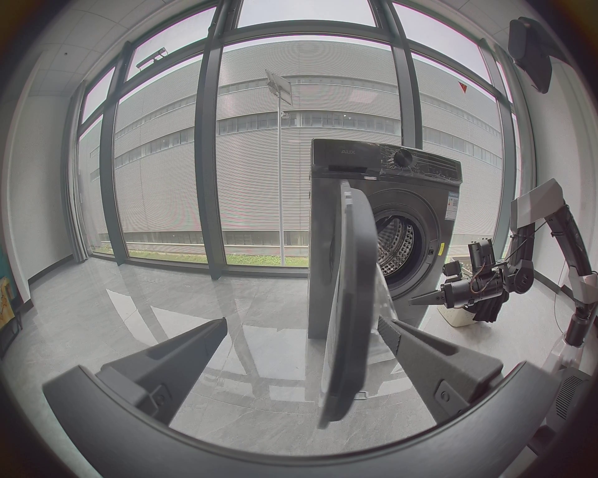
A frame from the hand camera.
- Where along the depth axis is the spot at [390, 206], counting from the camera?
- 19.1 inches
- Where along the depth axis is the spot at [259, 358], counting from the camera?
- 23.4 inches
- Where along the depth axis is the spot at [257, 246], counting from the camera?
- 49.9 inches
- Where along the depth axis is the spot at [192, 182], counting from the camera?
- 44.2 inches
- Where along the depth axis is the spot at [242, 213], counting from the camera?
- 46.8 inches
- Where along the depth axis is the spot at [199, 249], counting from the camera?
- 51.2 inches
